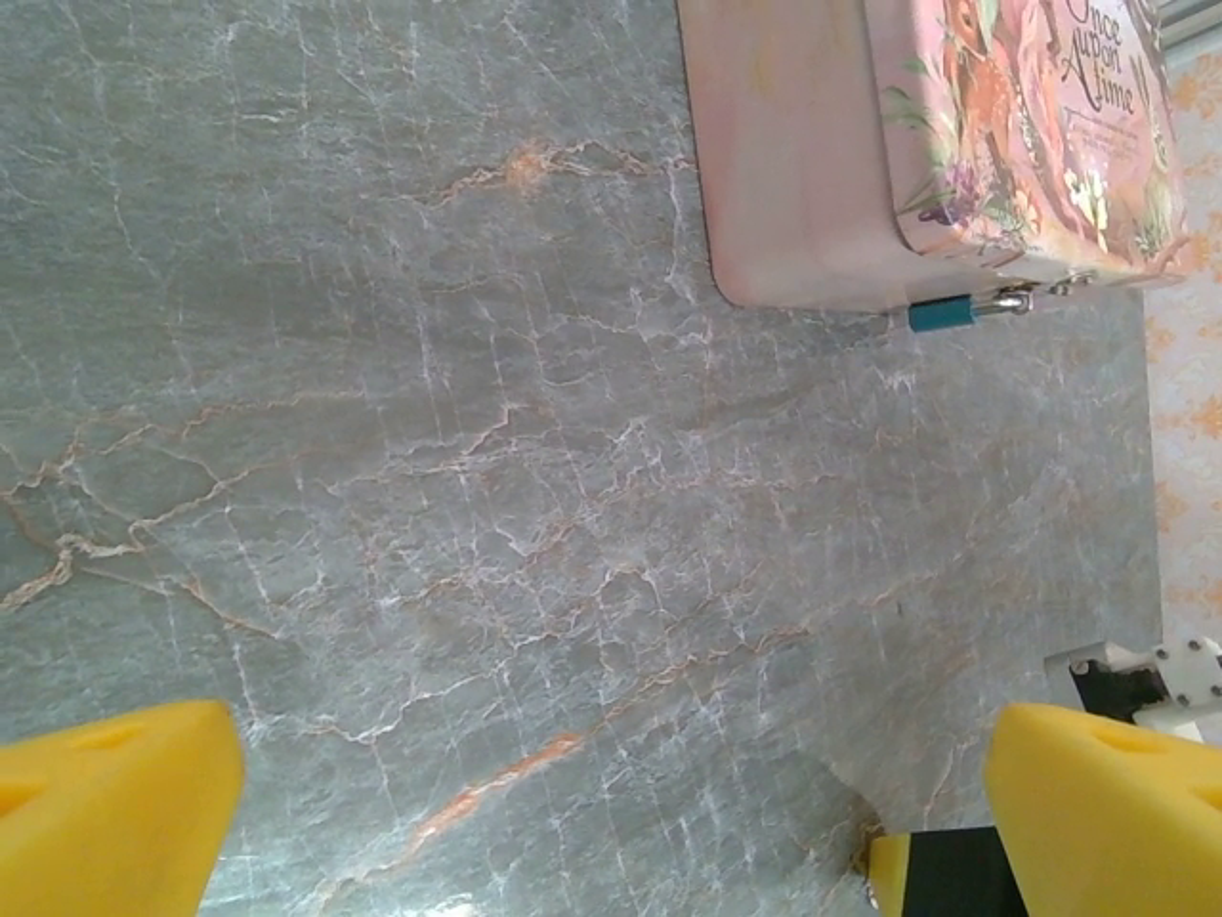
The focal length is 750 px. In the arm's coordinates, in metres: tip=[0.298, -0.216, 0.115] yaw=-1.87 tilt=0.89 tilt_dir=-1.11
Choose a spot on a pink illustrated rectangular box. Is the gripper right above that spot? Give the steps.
Pink illustrated rectangular box: at (902, 151)
Where the gripper would land: (317, 655)
Error right in the picture ≈ 0.127 m
Error up in the picture ≈ 0.130 m
Picture right, in the arm's axes = (cos(yaw), sin(yaw)) = (cos(-1.87), sin(-1.87)) = (-0.295, -0.956)
Picture up, in the arm's axes = (-sin(yaw), cos(yaw)) = (0.956, -0.295)
Move = error right * picture right + error up * picture up = 0.127 * (-0.295, -0.956) + 0.130 * (0.956, -0.295) = (0.087, -0.160) m
Goal = tip + move = (0.298, -0.216) + (0.087, -0.160) = (0.385, -0.376) m
Length of the move = sqrt(0.087^2 + (-0.160)^2) = 0.182 m
Lined up (within 0.02 m)? 0.182 >= 0.02, so no
